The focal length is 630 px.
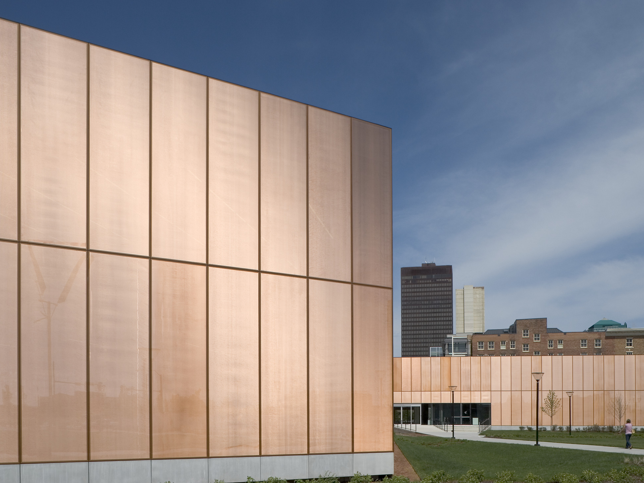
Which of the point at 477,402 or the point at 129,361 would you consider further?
the point at 477,402

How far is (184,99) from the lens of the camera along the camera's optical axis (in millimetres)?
16808

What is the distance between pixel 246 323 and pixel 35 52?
27.0ft

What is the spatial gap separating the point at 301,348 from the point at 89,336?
18.6 feet

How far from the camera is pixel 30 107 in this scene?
14.8m

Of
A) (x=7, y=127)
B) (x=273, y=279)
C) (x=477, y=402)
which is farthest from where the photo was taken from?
(x=477, y=402)

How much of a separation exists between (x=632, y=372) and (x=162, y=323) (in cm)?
6612

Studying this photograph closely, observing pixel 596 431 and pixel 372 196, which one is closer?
pixel 372 196

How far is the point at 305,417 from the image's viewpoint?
17.6m

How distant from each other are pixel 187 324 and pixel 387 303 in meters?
6.45

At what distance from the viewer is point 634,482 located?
696 inches

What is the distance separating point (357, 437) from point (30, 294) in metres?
9.66

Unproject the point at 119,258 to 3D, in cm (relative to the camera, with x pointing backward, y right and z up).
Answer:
(-1545, -485, -41)

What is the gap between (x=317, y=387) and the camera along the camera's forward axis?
17.8m

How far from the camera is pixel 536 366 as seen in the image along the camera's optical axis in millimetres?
69430

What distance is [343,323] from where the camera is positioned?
61.0 ft

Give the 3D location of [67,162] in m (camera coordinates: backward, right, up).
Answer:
(-15.06, -5.90, 1.83)

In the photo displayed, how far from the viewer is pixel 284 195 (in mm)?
18005

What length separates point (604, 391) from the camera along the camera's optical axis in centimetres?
6822

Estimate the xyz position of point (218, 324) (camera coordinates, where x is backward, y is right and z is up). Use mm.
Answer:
(-16554, -2679, -2162)

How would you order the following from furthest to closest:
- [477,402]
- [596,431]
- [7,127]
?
[477,402], [596,431], [7,127]

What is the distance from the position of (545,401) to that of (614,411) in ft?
24.4

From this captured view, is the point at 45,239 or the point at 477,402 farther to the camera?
the point at 477,402
